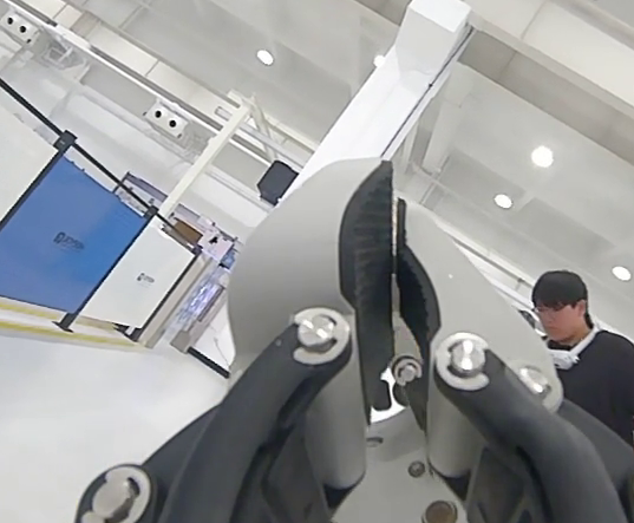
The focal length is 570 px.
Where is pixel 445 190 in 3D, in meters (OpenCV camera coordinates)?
(1.638, -0.903, 7.089)

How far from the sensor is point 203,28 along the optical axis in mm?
7268

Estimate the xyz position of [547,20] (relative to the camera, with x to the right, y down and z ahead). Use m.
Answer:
(1.937, -2.050, 4.418)

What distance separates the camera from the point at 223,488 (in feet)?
0.280

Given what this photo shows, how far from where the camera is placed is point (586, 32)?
4.396 meters

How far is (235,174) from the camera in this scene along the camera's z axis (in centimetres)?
726.0

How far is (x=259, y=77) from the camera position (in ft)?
24.156

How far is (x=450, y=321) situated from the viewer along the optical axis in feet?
0.361

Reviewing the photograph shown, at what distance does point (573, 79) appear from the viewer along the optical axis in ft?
14.436

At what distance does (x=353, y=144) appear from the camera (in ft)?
14.481

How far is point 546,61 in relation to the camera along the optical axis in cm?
442.8

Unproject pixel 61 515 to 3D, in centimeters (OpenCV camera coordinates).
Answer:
(-86.2, 86.3, 211.8)
